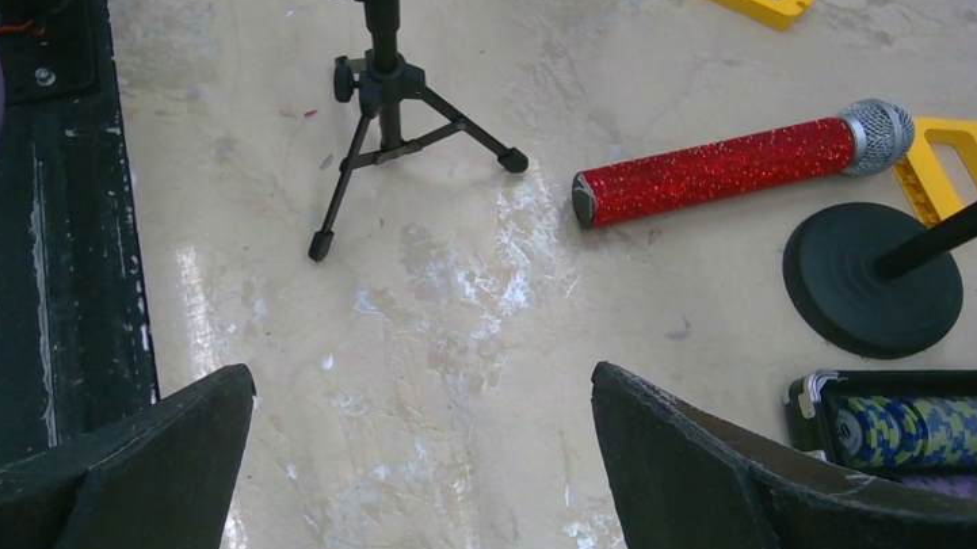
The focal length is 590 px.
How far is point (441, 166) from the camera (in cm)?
42.8
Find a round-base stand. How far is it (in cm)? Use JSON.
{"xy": [882, 317], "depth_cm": 37.1}
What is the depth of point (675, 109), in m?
0.44
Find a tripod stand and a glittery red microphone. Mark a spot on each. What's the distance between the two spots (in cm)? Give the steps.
Tripod stand: at (388, 82), depth ≈ 33.8 cm
Glittery red microphone: at (855, 143), depth ≈ 38.7 cm
Difference across the image ≈ 30.8 cm
Depth difference = 38.7 - 33.8 = 4.9 cm
Distance = sqrt(difference across the image^2 + depth difference^2) = sqrt(30.8^2 + 4.9^2) = 31.2 cm
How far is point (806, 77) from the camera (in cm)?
45.5
